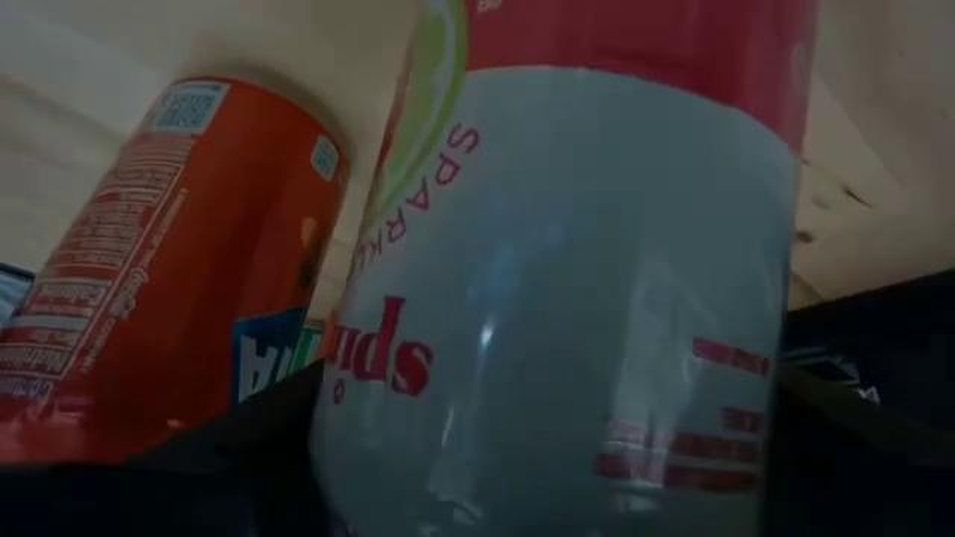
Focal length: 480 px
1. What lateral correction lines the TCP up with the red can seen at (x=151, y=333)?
0.086 m to the left
